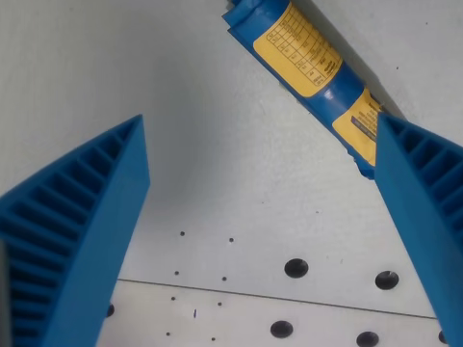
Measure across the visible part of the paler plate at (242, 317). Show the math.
Real size ≈ 21.2 cm
Opposite edges: (115, 313), (394, 313)
Apparent size = 394 - 115 = 279 px
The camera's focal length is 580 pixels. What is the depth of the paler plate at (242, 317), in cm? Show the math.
Depth = focal length · real size / apparent size = 580 · 21.2 / 279 = 44.1 cm
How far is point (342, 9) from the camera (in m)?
0.351
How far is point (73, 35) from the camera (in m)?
0.353
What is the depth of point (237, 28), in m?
0.331
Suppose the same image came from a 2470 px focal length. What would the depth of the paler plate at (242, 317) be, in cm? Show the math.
Depth = focal length · real size / apparent size = 2470 · 21.2 / 279 = 187.7 cm
